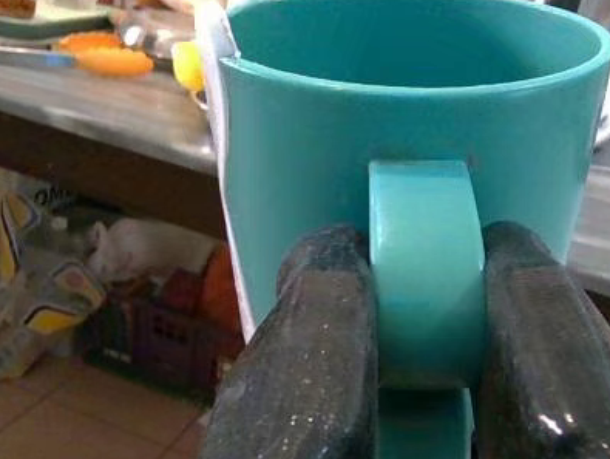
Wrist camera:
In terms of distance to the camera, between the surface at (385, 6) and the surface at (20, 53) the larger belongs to the surface at (20, 53).
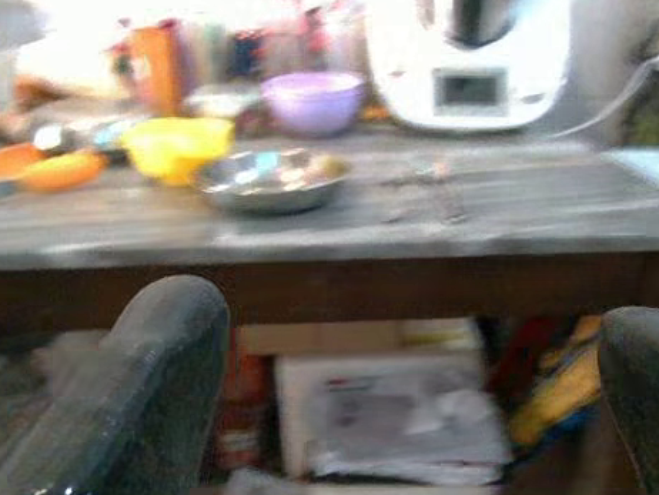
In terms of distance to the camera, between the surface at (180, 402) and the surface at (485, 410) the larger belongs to the surface at (485, 410).
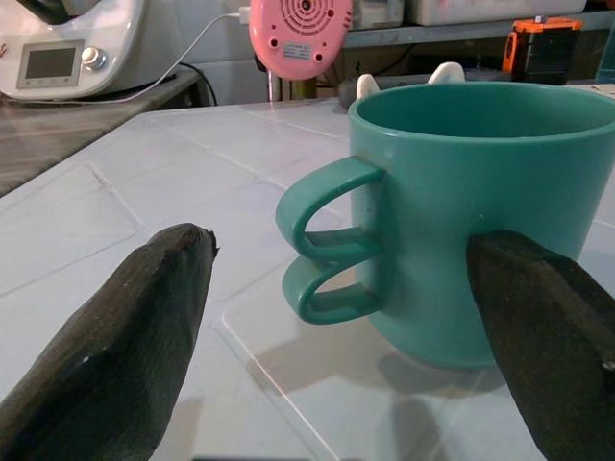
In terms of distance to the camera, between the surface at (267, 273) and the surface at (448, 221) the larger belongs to the surface at (267, 273).
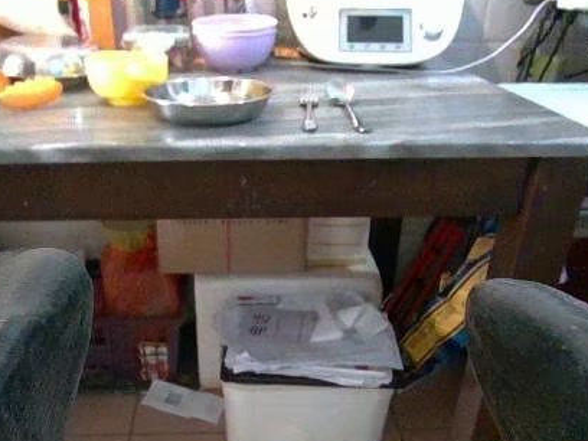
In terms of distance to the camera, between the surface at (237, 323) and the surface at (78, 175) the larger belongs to the surface at (237, 323).
